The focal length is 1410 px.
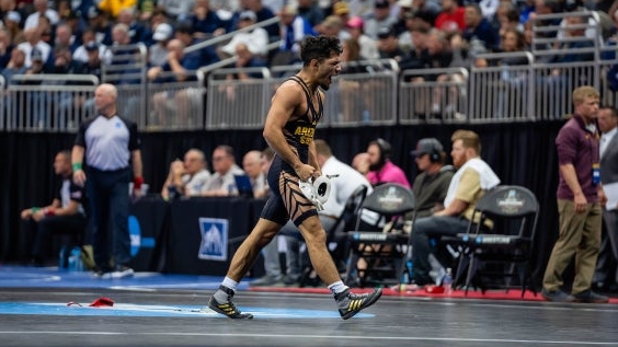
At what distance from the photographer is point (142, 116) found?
22.5 meters

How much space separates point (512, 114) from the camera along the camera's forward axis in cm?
1768

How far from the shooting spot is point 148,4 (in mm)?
26587

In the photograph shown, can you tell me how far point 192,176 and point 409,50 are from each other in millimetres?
3637

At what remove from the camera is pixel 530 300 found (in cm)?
1476

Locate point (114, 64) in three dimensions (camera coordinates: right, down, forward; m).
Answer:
(-3.30, -1.86, 23.90)

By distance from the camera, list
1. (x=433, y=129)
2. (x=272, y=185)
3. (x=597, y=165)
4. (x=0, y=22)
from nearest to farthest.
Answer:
(x=272, y=185), (x=597, y=165), (x=433, y=129), (x=0, y=22)

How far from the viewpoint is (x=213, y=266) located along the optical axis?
19.7m

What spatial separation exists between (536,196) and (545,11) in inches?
96.6

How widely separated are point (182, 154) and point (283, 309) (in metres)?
9.69

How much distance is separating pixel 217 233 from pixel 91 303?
715cm

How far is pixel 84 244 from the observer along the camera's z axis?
21.6m

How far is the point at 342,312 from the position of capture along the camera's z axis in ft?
35.0

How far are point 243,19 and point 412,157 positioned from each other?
5.59 m

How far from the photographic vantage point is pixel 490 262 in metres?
15.5

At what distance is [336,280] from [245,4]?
1355cm

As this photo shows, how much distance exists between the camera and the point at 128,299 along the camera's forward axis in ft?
44.4

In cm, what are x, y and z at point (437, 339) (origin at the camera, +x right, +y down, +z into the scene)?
(84, 109, 922)

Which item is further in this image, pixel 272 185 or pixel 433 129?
pixel 433 129

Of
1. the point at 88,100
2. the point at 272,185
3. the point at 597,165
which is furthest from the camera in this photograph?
the point at 88,100

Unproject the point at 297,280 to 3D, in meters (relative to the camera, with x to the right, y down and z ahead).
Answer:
(-0.14, 1.28, 16.83)

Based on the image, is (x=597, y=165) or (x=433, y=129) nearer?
(x=597, y=165)

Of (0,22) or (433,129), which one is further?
(0,22)
